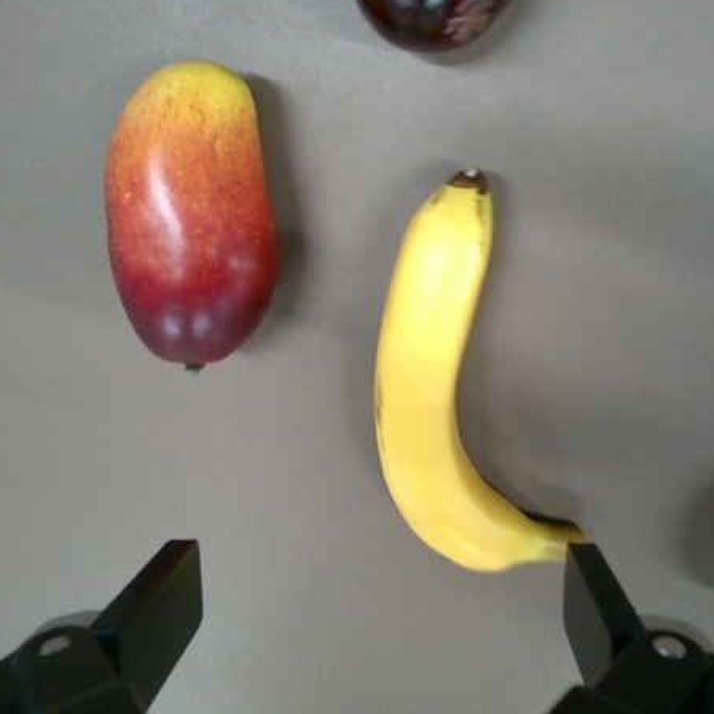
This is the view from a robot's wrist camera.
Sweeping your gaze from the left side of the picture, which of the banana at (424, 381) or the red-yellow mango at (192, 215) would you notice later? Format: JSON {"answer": "the banana"}
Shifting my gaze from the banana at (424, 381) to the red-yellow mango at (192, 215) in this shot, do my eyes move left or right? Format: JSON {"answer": "left"}
